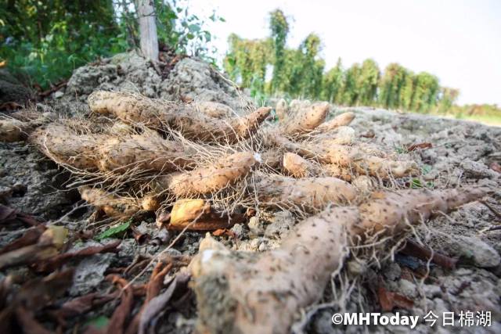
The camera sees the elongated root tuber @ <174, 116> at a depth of 35 cm.
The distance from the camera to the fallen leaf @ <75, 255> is 23 cm.
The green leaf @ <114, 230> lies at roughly 28 cm from the camera.
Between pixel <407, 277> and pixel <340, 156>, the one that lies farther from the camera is pixel <340, 156>.
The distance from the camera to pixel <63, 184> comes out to 33 cm.
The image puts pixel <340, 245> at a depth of 22 cm.
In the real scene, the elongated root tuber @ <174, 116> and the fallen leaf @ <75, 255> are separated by 17 cm, point to point.
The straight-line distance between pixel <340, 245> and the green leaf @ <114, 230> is 19 cm.
